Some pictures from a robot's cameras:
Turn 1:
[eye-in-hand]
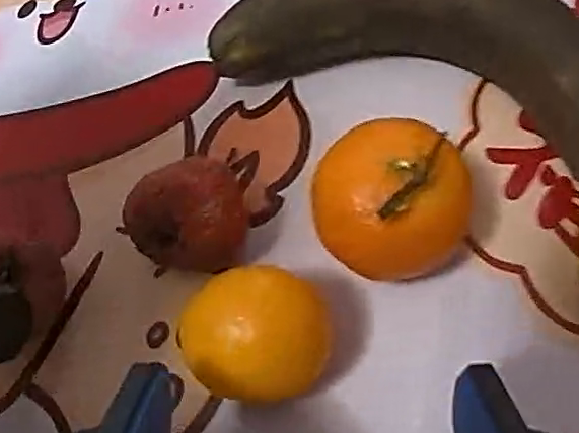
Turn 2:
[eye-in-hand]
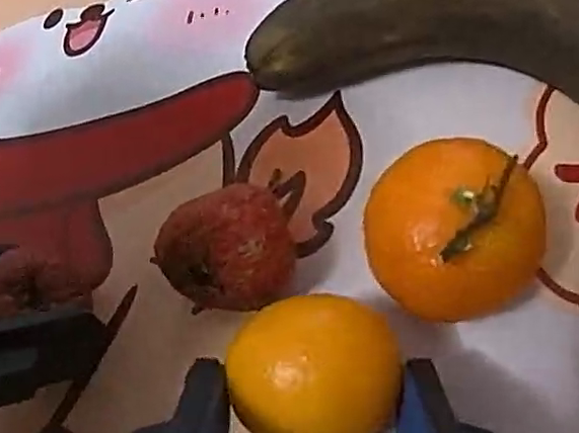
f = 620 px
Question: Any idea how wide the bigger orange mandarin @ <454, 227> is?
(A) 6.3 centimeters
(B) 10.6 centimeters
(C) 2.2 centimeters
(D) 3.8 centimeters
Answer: D

